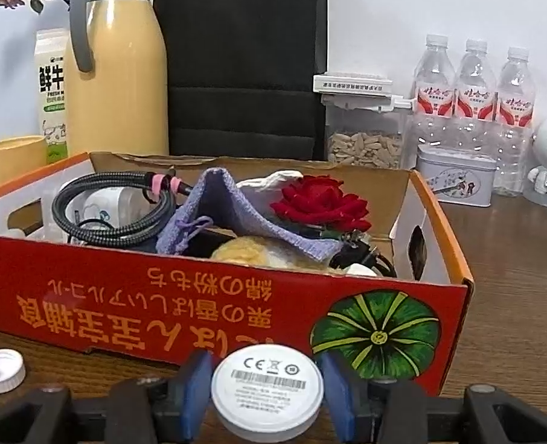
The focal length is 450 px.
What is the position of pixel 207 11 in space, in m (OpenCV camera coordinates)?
(-0.092, -0.302, 0.588)

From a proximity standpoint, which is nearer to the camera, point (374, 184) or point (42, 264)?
point (42, 264)

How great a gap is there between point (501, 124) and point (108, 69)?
53.3cm

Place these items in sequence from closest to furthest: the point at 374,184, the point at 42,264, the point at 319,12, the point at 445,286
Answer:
the point at 445,286, the point at 42,264, the point at 374,184, the point at 319,12

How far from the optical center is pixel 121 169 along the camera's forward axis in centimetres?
43.7

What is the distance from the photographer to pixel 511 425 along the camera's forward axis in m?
0.07

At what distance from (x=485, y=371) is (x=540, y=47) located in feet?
1.90

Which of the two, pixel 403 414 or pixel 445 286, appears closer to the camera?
pixel 403 414

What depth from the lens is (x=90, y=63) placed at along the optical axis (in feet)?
1.54

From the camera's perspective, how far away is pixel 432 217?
0.28m

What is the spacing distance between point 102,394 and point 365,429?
0.16m

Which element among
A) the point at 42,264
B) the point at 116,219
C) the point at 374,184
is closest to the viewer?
the point at 42,264

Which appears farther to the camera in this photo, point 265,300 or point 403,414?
point 265,300

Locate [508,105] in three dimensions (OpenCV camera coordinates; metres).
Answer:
(0.338, -0.173, 0.570)

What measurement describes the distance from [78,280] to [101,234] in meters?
0.06

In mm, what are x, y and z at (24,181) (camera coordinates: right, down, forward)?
(-210, -37, 338)

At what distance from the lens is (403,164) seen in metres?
0.60

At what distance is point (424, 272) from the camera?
26.0 cm

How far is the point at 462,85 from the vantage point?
0.60m

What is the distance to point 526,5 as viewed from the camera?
55.9cm

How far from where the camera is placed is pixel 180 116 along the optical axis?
63.6cm

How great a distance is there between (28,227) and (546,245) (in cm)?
51.2

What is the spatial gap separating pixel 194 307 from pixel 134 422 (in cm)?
13.0
